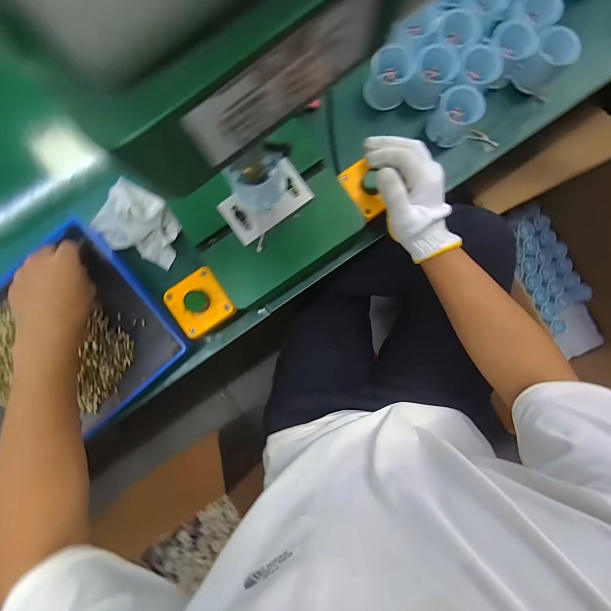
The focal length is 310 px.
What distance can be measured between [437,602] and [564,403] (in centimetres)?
23.1

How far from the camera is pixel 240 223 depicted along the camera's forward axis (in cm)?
36.7

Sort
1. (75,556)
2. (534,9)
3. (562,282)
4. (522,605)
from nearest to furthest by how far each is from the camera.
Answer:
(522,605) < (75,556) < (534,9) < (562,282)

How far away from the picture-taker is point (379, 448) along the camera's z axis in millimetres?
407

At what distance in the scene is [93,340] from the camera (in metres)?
0.43

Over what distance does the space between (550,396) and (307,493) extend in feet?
0.94

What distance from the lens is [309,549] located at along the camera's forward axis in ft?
0.90

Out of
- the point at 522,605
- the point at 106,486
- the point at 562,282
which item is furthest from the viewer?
the point at 562,282

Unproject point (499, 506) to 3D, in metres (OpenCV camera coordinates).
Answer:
(0.156, 0.162, 0.249)

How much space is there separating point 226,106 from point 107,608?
0.38 meters

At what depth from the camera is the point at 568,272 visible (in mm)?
1110

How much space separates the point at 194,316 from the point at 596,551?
0.39 m

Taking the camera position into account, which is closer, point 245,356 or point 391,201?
point 391,201

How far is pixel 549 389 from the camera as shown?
1.097ft

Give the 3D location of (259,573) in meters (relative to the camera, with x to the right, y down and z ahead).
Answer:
(-0.041, 0.236, 0.272)

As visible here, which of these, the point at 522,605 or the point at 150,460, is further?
the point at 150,460

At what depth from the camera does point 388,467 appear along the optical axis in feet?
1.19

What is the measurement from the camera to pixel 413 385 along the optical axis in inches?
21.24

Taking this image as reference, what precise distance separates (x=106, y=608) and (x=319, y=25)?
410 mm

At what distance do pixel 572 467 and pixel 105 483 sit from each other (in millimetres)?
1212

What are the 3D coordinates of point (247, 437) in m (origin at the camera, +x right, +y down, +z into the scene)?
(-0.147, 0.338, 0.793)

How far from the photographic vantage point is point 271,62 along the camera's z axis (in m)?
0.10

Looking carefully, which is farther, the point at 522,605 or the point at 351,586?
the point at 351,586
